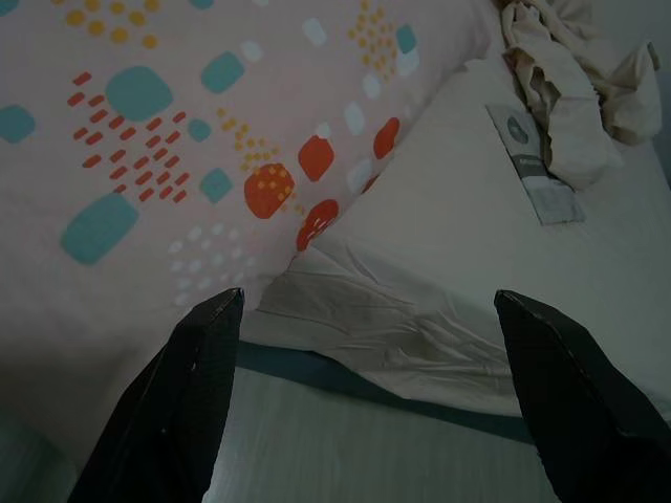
Estimate depth: point (449, 68). [millimetres] Leave out the unit.
450

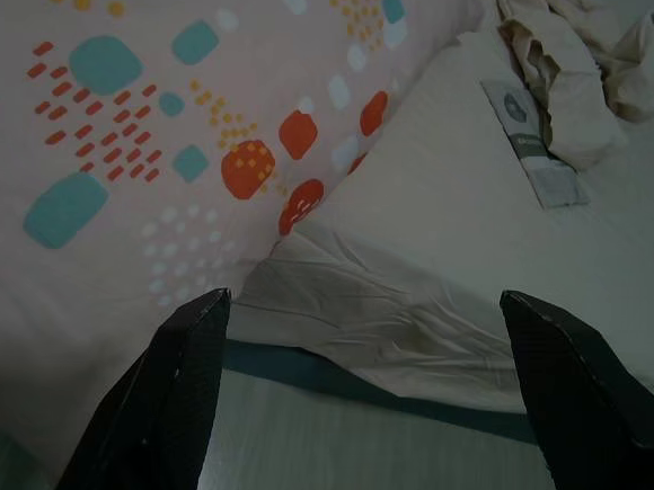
Estimate depth: point (46, 336). [millimetres] Leave out the unit.
222

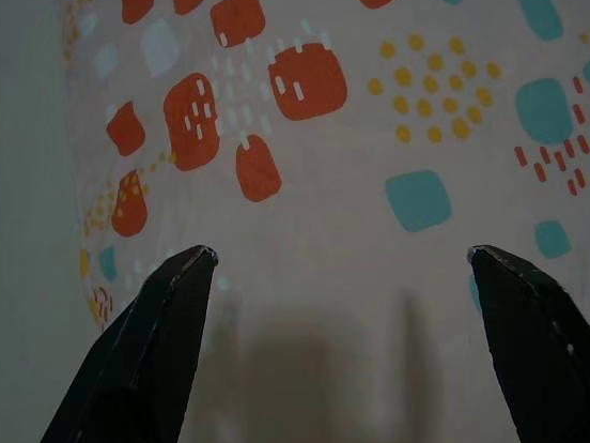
Estimate depth: point (362, 10). [millimetres] Leave out the unit.
201

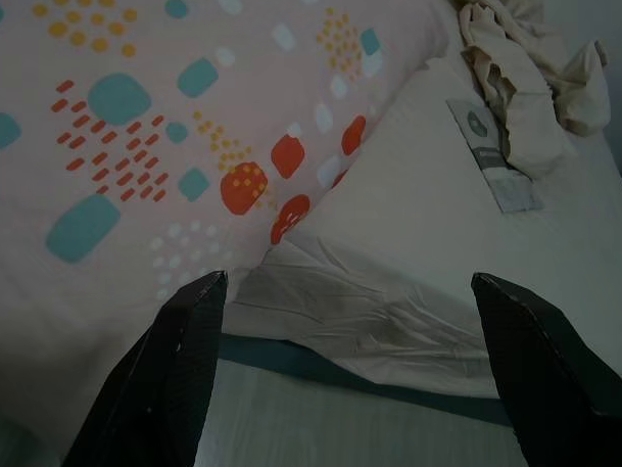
Estimate depth: point (527, 378). [millimetres] Leave out the unit.
82

